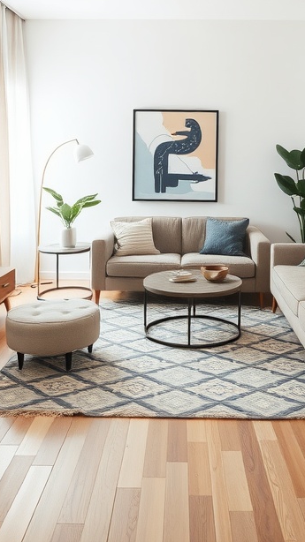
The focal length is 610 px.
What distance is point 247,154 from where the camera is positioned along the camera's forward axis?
6.30 metres

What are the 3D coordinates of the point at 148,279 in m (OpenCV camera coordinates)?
(-0.03, 0.06, 4.61)

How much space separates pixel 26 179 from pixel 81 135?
0.75m

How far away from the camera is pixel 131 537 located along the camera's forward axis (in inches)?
89.3

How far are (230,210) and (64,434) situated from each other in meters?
3.85

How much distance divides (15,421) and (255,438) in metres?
1.22

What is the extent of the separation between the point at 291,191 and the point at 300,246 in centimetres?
85

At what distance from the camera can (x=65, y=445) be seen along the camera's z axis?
9.72ft

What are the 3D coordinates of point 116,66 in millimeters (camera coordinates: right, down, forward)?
(-386, -2160, 6262)

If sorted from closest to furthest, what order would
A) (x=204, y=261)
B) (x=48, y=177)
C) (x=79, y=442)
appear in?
(x=79, y=442) < (x=204, y=261) < (x=48, y=177)

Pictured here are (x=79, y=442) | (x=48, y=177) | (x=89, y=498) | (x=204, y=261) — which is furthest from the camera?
(x=48, y=177)

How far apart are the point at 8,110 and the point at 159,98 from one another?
156 centimetres

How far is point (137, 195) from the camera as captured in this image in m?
6.45

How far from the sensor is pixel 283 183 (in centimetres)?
596

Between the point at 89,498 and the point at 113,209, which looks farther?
the point at 113,209

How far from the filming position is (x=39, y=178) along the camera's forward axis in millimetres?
6533

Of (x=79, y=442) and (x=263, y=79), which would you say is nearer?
(x=79, y=442)

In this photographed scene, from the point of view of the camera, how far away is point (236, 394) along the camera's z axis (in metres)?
3.53

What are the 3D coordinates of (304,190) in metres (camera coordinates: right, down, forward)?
(1.49, -0.79, 5.84)

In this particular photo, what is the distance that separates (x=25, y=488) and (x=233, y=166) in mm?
4449

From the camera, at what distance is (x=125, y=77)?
247 inches

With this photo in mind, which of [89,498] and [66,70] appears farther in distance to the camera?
[66,70]

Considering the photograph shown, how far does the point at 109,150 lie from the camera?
253 inches
